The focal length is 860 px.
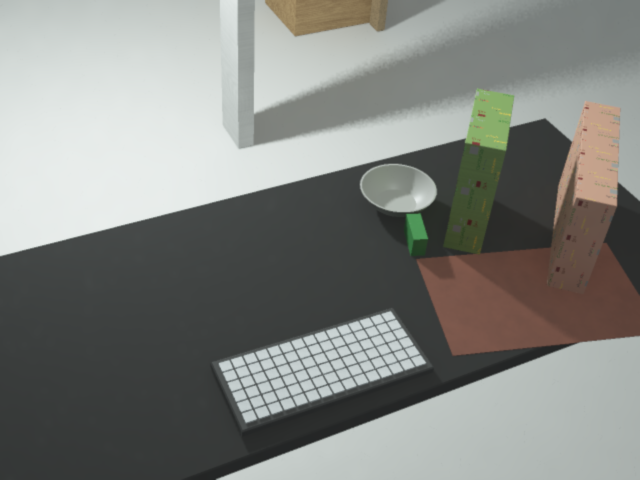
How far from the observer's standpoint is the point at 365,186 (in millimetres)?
1544

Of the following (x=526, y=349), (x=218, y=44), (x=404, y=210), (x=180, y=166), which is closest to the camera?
(x=526, y=349)

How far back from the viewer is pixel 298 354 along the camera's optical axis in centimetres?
125.7

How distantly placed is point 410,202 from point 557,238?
27.4 centimetres

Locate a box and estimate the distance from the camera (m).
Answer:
[479, 170], 1.352 m

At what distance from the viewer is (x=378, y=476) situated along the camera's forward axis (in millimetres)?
1921

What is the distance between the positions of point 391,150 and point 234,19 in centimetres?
68.7

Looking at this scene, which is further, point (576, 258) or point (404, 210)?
point (404, 210)

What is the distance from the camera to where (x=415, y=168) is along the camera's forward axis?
157.2cm

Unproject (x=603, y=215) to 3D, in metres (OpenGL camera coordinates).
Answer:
(0.430, 0.037, -1.297)

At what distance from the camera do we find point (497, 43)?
3.42m

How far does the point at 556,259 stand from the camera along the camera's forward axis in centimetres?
137.6

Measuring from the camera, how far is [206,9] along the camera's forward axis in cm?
349.3

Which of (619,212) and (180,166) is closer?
(619,212)

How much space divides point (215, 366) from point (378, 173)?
0.52m

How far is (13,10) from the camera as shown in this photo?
3393 mm

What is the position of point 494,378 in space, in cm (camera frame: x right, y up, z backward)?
(43.9, -34.8, -215.0)

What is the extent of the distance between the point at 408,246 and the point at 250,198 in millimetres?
299
